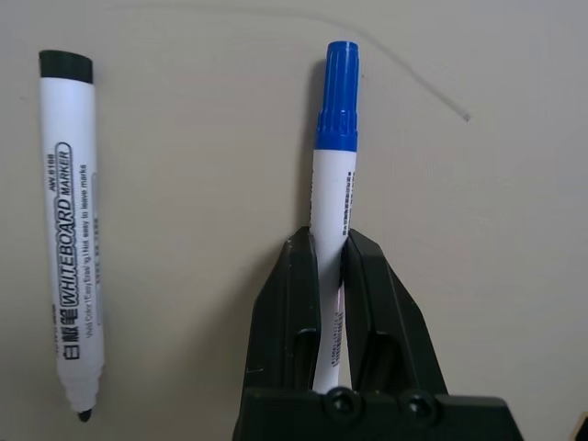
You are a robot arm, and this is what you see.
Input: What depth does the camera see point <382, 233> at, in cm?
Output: 13.4
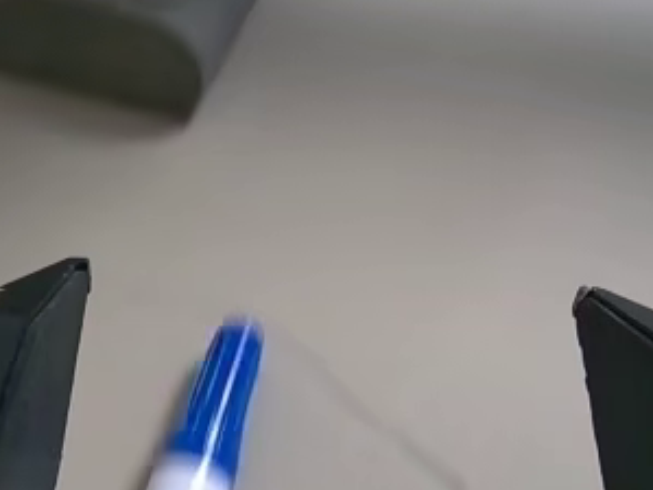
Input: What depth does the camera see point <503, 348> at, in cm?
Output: 18.0
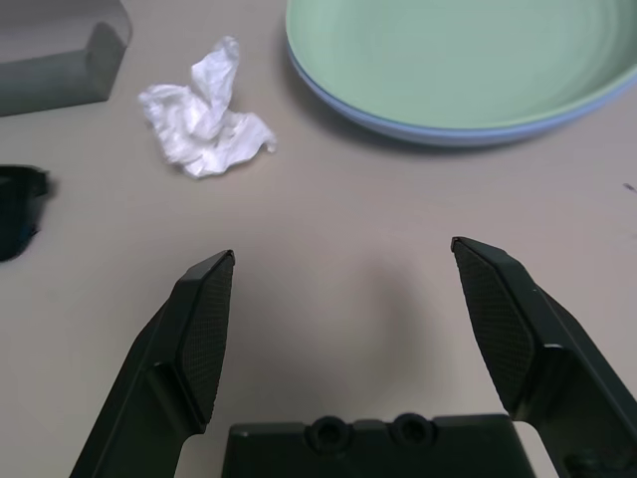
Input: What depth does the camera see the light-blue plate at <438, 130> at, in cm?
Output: 17.7
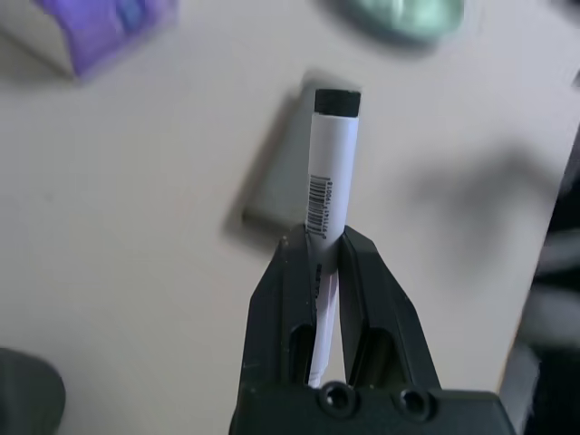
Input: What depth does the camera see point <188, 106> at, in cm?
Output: 30.5
